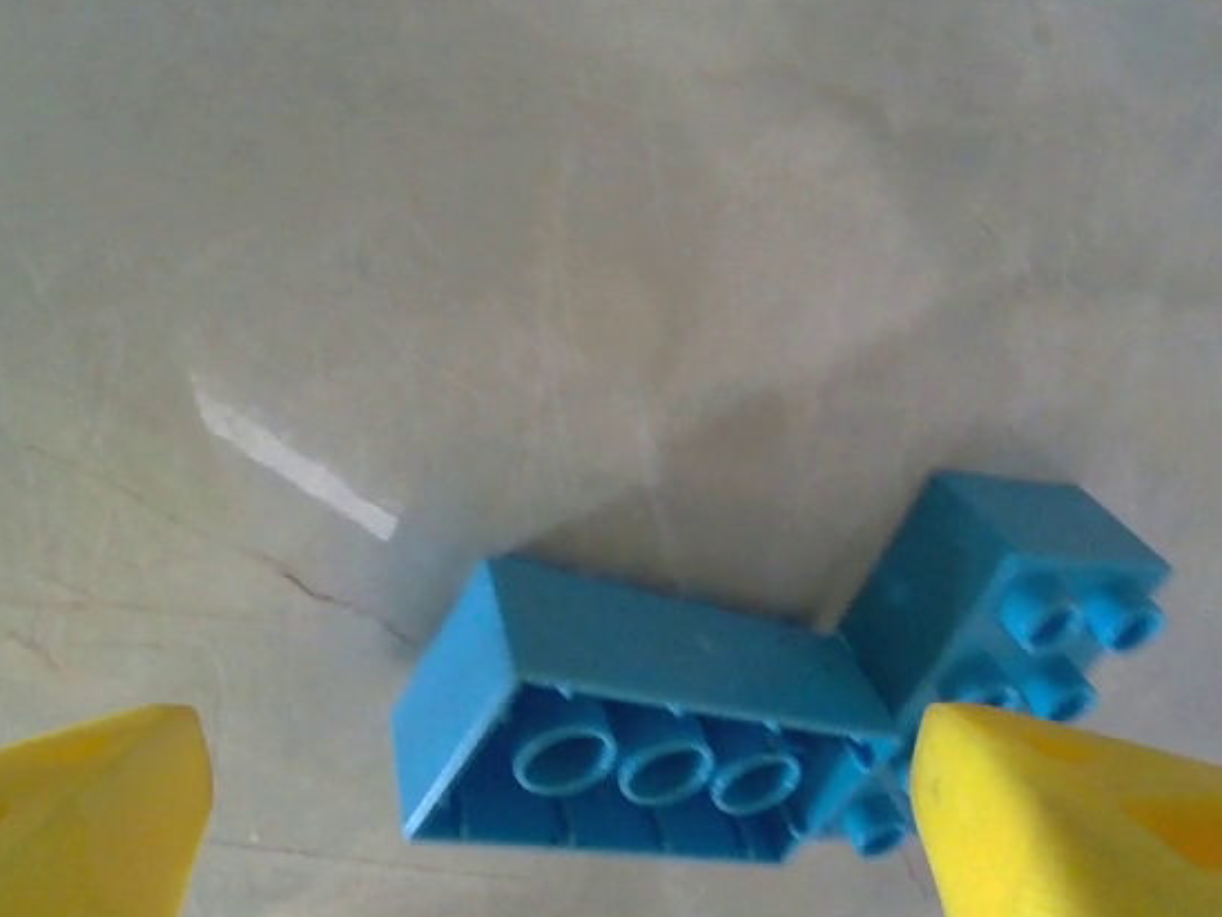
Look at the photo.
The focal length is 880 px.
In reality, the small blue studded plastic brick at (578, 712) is 3.7 centimeters wide.
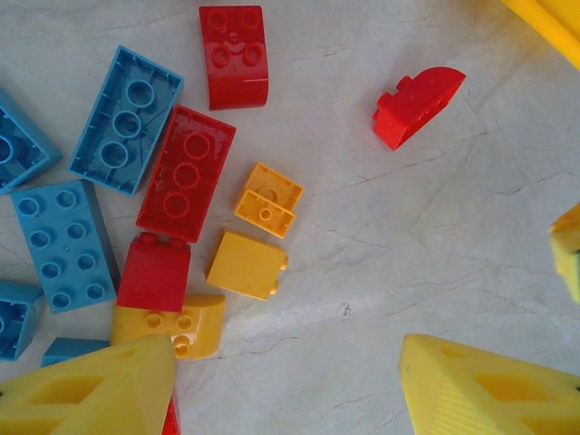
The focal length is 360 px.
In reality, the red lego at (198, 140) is 3.1 centimeters wide.
